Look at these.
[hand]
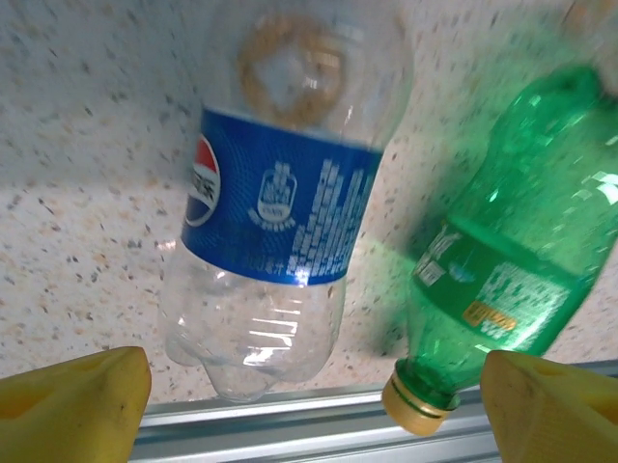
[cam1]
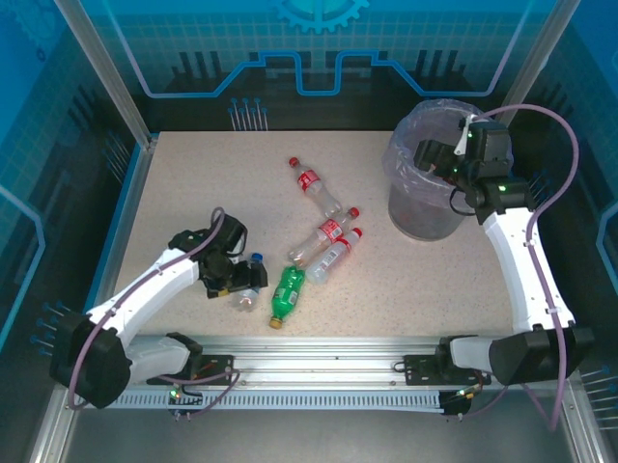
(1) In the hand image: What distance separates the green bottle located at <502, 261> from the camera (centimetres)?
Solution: 13.3 centimeters.
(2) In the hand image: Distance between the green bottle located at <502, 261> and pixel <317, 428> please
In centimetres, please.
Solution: 15.0 centimeters.
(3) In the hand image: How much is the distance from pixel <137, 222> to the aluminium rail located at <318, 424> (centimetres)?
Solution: 15.7 centimeters.
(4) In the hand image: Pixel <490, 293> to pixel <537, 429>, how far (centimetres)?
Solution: 6.9 centimeters.
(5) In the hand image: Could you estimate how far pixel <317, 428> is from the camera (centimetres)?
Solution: 21.9 centimeters.
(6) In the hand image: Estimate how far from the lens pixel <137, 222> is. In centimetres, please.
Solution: 14.6 centimeters.
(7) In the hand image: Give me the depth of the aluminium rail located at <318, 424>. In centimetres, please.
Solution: 22.0 centimeters.
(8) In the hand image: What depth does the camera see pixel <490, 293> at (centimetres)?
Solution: 13.4 centimeters.
